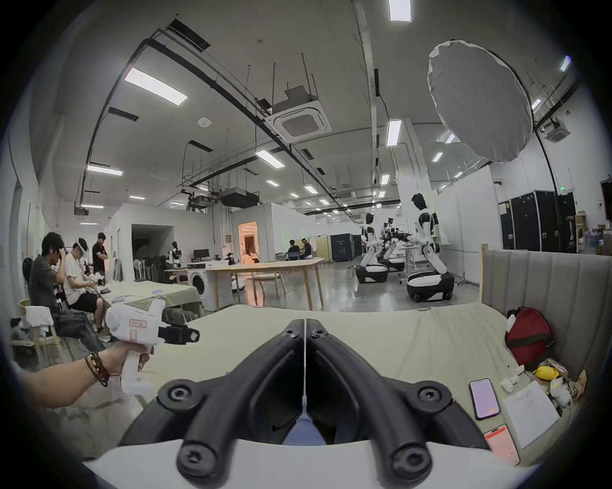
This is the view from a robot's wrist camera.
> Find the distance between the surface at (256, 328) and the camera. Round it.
About 3ft.
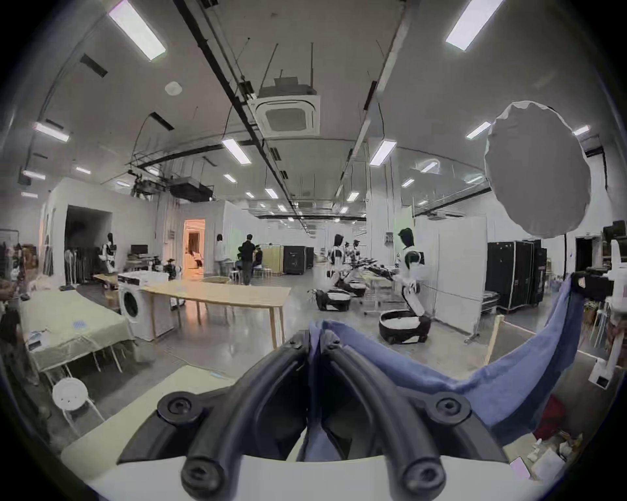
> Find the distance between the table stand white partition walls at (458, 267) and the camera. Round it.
About 8ft.
